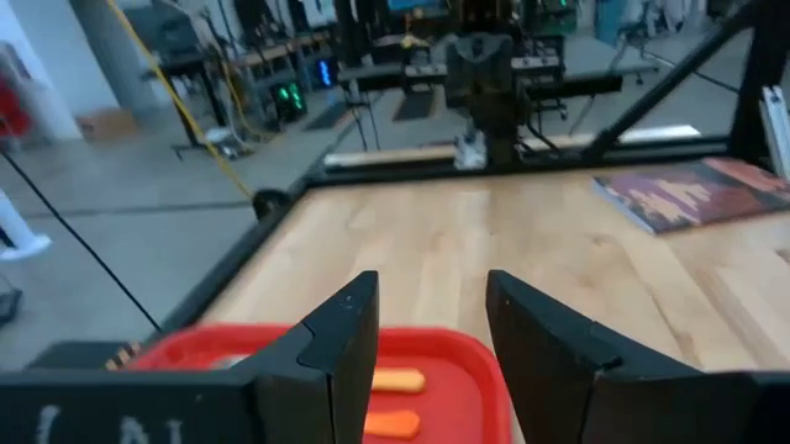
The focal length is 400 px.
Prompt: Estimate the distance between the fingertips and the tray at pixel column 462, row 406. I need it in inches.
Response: 10.1 inches

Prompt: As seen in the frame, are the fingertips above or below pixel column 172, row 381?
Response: above

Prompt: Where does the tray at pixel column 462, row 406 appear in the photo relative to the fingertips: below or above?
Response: below

